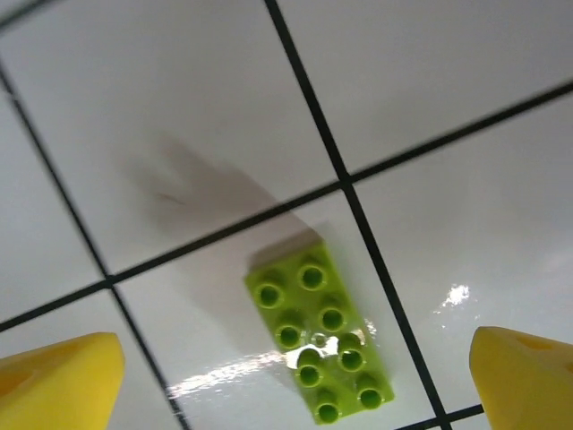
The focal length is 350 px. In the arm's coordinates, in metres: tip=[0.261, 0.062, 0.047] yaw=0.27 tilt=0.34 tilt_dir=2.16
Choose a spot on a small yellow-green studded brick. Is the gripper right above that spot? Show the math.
Small yellow-green studded brick: at (320, 343)
Spot straight below the gripper: (303, 303)
Error right in the image ≈ 0.006 m
Error up in the image ≈ -0.015 m
Image right, in the arm's axes = (cos(yaw), sin(yaw)) = (cos(0.27), sin(0.27)) = (0.964, 0.267)
Image up, in the arm's axes = (-sin(yaw), cos(yaw)) = (-0.267, 0.964)
Move = error right · image right + error up · image up = 0.006 · (0.964, 0.267) + (-0.015) · (-0.267, 0.964) = (0.010, -0.013) m
New position = tip + move = (0.261, 0.062) + (0.010, -0.013) = (0.271, 0.049) m
Length of the move = √(0.010² + (-0.013)²) = 0.016 m
Lined up (within 0.02 m)? 0.016 < 0.02, so yes
